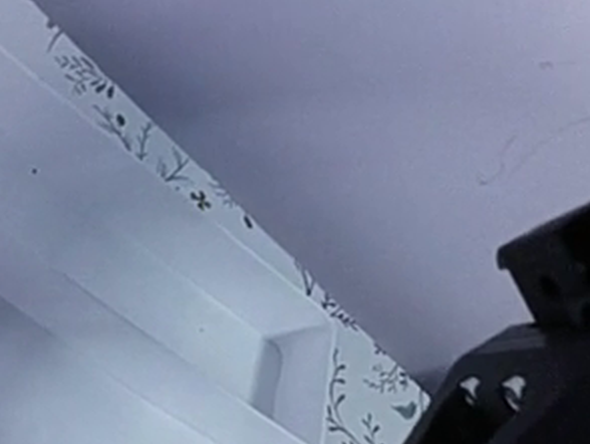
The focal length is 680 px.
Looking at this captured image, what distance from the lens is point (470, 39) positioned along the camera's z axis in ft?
1.290

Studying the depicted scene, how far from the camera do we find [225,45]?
16.61 inches

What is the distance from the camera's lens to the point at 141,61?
0.434 meters

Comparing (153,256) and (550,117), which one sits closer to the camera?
(153,256)

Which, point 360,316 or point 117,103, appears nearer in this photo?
point 117,103

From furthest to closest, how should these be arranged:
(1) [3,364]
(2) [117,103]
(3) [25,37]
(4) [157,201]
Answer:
(2) [117,103], (3) [25,37], (4) [157,201], (1) [3,364]

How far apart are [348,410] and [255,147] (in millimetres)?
181

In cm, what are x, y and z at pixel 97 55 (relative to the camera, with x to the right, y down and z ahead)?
(-13.1, -11.3, 43.7)

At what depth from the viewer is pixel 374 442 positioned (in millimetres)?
374

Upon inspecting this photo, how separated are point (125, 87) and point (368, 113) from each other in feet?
0.528

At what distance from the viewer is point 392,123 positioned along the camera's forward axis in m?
0.429

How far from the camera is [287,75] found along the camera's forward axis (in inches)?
16.71

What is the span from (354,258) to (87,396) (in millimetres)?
261

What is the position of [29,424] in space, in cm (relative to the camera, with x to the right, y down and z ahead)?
(-9.6, 7.2, 22.6)

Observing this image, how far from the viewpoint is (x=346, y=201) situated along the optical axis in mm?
460

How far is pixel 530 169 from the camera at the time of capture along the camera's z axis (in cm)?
42.6

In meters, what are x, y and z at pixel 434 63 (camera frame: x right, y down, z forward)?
(0.084, -0.097, 0.405)

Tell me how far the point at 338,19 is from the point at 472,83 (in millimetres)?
90

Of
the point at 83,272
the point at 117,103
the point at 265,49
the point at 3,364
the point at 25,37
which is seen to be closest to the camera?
the point at 3,364

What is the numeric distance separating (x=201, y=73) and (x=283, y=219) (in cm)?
11.5

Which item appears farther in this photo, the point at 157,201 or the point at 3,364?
the point at 157,201

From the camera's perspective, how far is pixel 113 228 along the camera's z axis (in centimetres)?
31.6

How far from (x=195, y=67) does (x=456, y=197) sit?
0.190m
